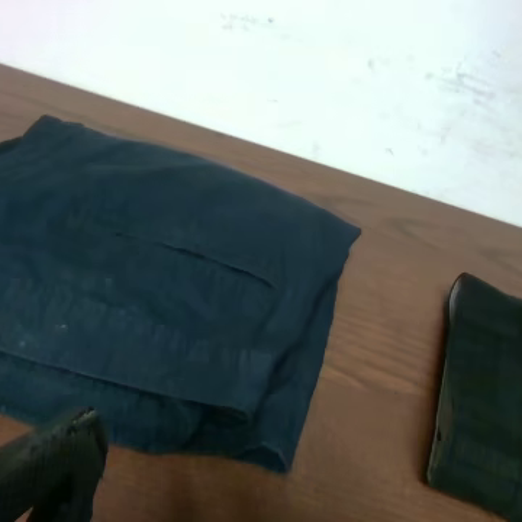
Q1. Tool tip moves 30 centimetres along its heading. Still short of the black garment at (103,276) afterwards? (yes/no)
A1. no

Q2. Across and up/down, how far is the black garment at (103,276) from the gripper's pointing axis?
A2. left 5.1 inches and down 2.1 inches

